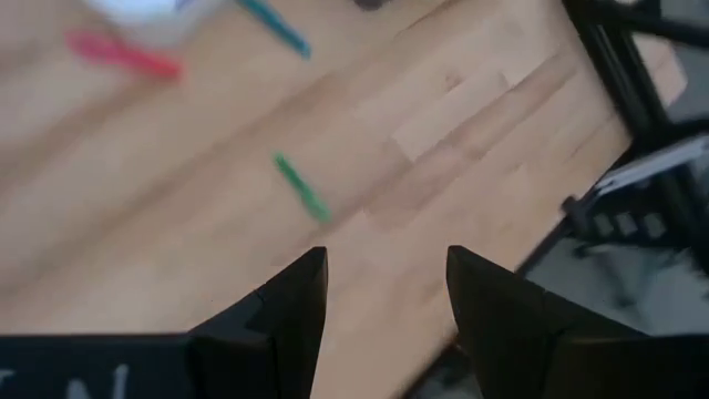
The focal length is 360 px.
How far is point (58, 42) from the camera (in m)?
0.30
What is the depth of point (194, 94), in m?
0.34
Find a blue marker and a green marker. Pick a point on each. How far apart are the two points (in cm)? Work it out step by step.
Blue marker: pixel (296, 39), depth ≈ 38.0 cm
Green marker: pixel (316, 206), depth ≈ 38.3 cm
Gap in the image plane ≈ 17.9 cm
Depth gap = 38.3 - 38.0 = 0.3 cm
Total distance = sqrt(gap in the image plane^2 + depth gap^2) = sqrt(17.9^2 + 0.3^2) = 17.9 cm
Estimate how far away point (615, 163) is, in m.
0.56
